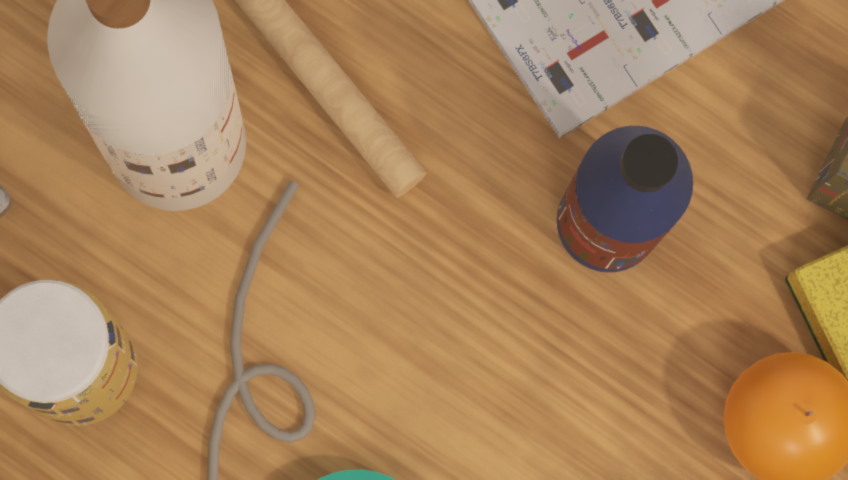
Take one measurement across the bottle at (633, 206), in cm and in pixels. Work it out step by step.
Real size ~ 6.2 cm
Edge pixels: (579, 166), (667, 232)
Size in pixels = sqrt((667 - 579)**2 + (232 - 166)**2) = 110 px
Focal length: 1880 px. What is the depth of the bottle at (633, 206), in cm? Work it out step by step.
Distance = focal length * real size / size in pixels = 1880 * 6.2 / 110 = 106.0 cm
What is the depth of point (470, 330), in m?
1.170
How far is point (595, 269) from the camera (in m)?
1.177
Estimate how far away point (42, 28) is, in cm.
119.6
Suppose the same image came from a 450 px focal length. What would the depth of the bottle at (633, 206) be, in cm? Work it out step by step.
Distance = focal length * real size / size in pixels = 450 * 6.2 / 110 = 25.4 cm
